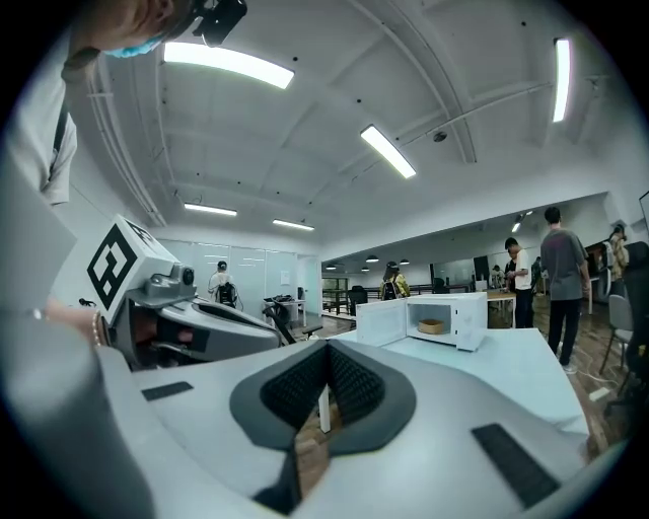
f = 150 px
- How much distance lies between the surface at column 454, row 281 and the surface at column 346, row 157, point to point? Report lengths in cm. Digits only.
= 685
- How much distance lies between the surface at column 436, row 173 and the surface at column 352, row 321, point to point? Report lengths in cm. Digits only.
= 485
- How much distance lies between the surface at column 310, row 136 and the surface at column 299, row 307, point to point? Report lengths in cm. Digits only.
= 528
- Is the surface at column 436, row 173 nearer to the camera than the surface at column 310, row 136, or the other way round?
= surface at column 310, row 136
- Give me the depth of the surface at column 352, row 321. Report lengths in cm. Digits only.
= 493
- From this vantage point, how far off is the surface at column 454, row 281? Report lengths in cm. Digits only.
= 574
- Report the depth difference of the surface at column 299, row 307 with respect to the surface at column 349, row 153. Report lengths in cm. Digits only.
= 286
